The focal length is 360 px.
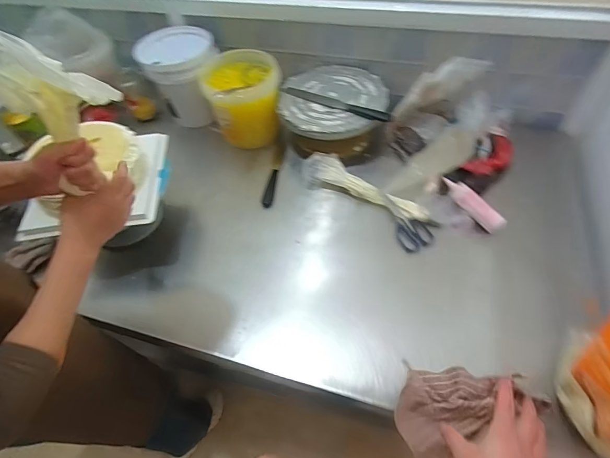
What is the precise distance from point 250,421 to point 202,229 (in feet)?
2.856

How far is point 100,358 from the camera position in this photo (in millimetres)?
791

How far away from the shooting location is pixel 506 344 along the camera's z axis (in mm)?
675

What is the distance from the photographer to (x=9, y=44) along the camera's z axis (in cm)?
34.2

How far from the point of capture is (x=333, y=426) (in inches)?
50.06

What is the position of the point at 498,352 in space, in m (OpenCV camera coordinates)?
(0.348, 0.222, 0.656)

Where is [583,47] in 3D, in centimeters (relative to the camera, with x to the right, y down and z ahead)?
(66.8, -43.5, 87.6)

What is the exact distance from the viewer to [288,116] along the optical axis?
93.4 centimetres

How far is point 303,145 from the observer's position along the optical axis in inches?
39.91

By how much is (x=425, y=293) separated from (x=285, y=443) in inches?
36.73

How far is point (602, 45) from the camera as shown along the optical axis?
846 millimetres

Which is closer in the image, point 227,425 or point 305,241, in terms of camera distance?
point 305,241

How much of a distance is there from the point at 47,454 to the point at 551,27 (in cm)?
214.0

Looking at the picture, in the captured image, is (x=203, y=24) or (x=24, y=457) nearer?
(x=203, y=24)

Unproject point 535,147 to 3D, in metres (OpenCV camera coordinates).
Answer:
(0.652, -0.232, 1.033)

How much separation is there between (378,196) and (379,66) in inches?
15.40

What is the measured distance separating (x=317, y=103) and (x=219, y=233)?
0.426m

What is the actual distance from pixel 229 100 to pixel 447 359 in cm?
74.5

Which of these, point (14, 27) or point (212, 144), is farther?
point (14, 27)

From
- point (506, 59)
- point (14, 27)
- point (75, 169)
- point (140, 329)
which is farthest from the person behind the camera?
point (14, 27)

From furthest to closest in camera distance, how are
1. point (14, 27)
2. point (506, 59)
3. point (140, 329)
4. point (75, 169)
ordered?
point (14, 27)
point (506, 59)
point (140, 329)
point (75, 169)

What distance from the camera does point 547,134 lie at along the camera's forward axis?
1.003 metres

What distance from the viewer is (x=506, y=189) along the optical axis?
88.9 cm
